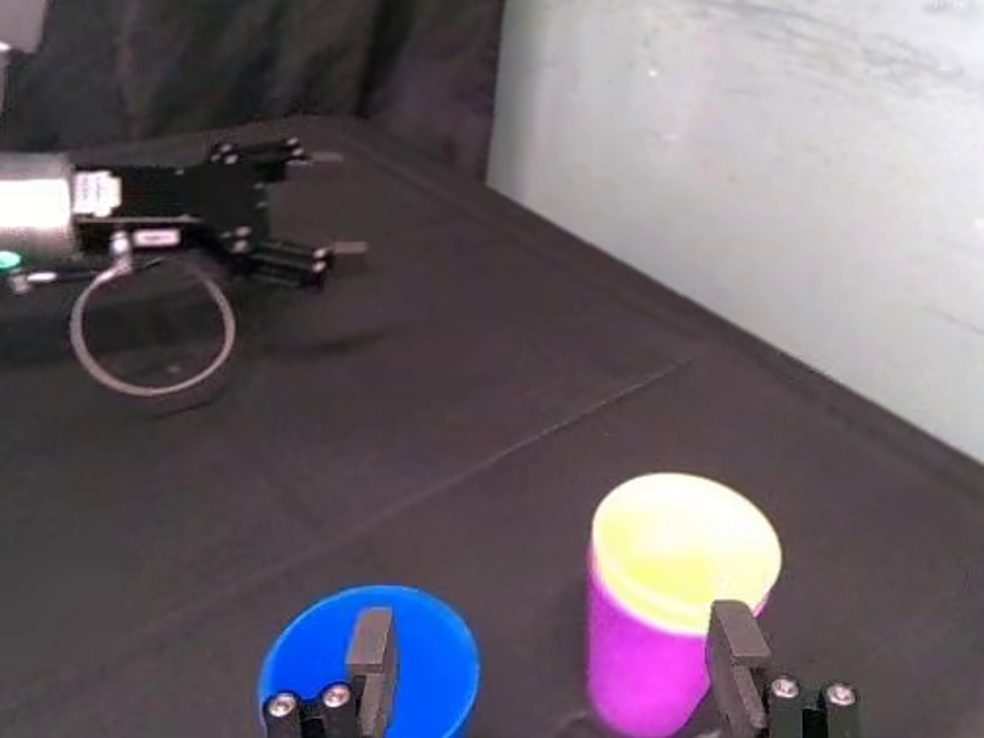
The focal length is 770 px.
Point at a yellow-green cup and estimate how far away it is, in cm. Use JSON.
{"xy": [684, 547], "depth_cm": 27.0}
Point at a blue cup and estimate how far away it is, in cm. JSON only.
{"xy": [434, 682], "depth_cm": 26.6}
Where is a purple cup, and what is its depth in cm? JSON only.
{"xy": [641, 664], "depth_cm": 26.9}
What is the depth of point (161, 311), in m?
0.530
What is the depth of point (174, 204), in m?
0.412
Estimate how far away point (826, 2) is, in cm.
70.3
